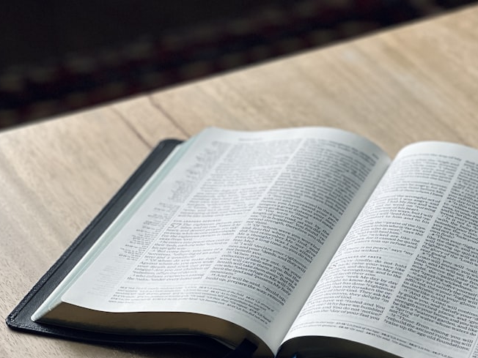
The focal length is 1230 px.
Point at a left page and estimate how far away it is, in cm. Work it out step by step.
Position in the image: (230, 228)
Opposite edges: (34, 318), (385, 157)
Apparent span = sqrt((385 - 34)^2 + (318 - 157)^2) = 386 px
Real span: about 22.3 cm
Distance = focal length * real span / apparent span = 1230 * 22.3 / 386 = 71.1 cm
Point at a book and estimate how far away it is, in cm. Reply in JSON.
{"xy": [355, 263], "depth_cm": 66.7}
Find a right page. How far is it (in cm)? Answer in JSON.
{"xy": [446, 263], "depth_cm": 66.5}
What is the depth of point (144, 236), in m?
0.719
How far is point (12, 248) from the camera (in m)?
0.744
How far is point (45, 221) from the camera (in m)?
0.764
